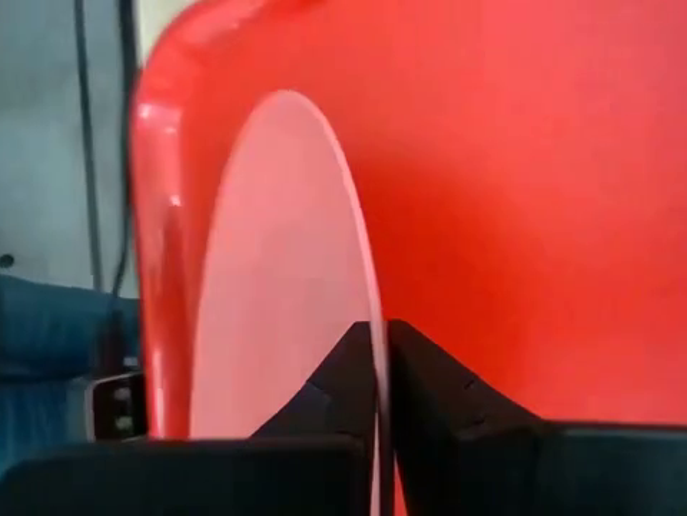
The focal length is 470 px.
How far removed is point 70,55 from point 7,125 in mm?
644

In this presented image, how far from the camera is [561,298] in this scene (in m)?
0.18

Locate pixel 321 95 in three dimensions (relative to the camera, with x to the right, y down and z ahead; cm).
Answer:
(-1.2, -8.4, 24.1)

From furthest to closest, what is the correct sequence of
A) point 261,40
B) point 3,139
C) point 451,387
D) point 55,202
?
1. point 3,139
2. point 55,202
3. point 261,40
4. point 451,387

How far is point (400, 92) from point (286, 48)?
7.7cm

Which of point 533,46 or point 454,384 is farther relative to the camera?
point 533,46

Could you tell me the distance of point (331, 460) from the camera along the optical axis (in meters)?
0.04

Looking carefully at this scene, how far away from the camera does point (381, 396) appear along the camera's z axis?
0.09 meters

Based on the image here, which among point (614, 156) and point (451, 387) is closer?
point (451, 387)

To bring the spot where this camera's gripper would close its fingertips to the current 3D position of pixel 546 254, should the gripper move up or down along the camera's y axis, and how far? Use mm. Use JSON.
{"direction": "up", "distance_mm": 20}

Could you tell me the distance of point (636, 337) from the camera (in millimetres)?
171

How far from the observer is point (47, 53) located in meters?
2.04

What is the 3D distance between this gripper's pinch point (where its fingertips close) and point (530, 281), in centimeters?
10.5

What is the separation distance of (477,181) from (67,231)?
2138 millimetres

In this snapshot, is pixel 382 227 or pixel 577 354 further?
pixel 382 227

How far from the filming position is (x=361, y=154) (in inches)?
9.02

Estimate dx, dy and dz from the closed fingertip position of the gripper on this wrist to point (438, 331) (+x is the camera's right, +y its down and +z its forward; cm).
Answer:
(3.5, 1.4, 10.0)

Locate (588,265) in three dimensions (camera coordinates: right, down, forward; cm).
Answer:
(9.3, 0.3, 17.8)

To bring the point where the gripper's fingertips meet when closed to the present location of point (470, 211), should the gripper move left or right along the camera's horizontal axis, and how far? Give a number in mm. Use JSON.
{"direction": "right", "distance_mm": 47}

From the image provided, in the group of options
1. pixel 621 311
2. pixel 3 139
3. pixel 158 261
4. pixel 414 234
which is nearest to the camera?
pixel 621 311

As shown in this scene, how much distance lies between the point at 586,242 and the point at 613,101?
5.3 centimetres

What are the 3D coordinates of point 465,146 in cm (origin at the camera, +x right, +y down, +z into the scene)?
(5.3, -4.8, 20.2)

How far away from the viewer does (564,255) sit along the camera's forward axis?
183 mm

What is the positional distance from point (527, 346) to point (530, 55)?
0.12 m

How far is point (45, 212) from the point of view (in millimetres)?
2049

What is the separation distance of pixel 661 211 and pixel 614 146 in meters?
0.03

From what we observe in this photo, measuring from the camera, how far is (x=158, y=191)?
0.29 m
